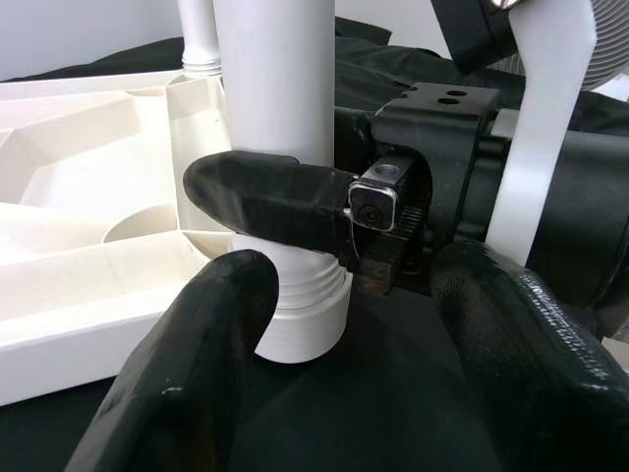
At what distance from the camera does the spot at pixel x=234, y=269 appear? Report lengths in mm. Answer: About 80 mm.
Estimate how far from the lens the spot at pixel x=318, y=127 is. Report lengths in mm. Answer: About 106 mm.
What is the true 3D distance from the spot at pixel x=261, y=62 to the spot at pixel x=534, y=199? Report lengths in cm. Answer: About 6.6 cm.
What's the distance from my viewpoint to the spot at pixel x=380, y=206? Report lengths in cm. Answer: About 8.2 cm.
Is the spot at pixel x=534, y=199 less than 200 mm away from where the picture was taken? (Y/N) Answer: Y.
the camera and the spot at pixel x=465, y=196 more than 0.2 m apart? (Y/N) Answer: N.
